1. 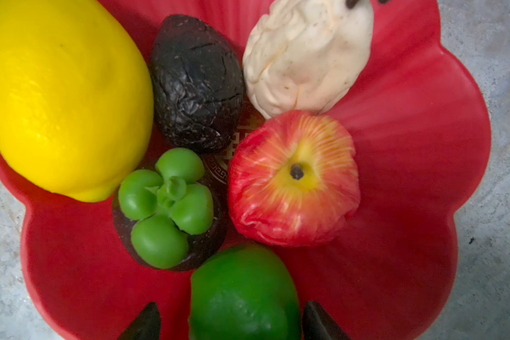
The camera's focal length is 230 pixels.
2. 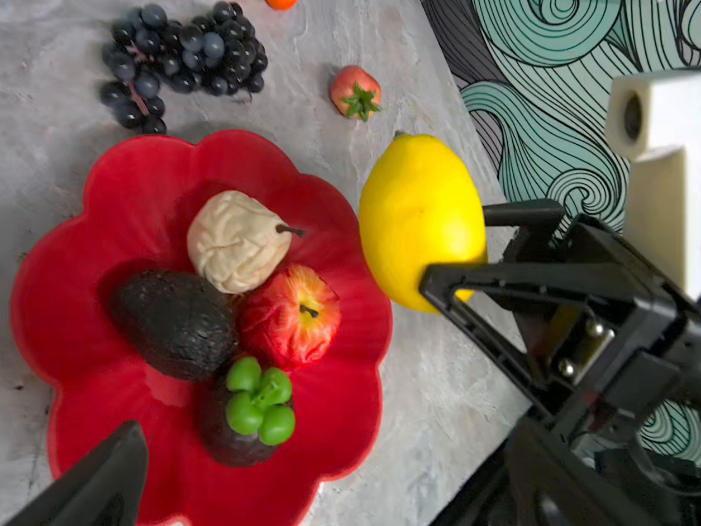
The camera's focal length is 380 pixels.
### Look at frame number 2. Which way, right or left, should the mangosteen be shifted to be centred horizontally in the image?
right

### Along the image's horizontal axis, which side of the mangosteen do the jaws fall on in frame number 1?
right

